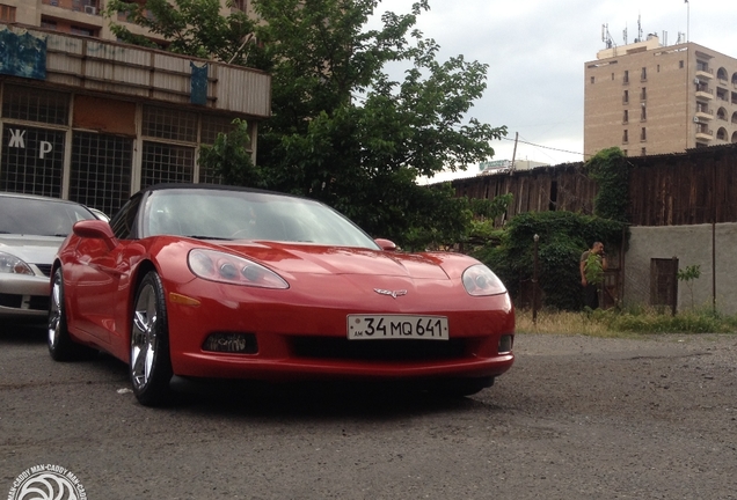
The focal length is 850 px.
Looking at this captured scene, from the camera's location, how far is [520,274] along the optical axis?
28656 millimetres

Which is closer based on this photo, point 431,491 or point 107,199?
point 431,491

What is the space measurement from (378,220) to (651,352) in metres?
8.72

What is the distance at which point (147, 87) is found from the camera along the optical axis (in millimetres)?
16703

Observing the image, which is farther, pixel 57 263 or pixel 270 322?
pixel 57 263

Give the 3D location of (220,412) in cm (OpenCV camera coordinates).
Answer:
(-73, 81, 419)

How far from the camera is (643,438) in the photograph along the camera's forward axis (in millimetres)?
3742

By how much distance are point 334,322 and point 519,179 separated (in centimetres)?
3128

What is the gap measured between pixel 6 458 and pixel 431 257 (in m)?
2.69

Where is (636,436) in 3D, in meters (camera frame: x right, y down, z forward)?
(1.19, 0.83, 3.77)

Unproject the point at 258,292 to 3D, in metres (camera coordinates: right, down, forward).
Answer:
(-0.52, 0.20, 4.01)

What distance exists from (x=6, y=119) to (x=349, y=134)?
6.28m

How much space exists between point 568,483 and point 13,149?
14857mm

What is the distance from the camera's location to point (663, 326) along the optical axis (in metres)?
12.5

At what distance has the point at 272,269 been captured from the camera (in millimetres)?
4191

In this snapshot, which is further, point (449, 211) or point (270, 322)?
point (449, 211)

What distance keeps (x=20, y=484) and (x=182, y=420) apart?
45.6 inches

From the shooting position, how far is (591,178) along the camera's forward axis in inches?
1200

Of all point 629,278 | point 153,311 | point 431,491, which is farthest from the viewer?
point 629,278

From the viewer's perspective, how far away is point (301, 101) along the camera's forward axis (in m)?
18.8

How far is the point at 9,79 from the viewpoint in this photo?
1538cm

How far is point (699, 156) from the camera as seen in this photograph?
26656 mm

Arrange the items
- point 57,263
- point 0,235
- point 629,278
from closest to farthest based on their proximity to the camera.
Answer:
point 57,263 < point 0,235 < point 629,278
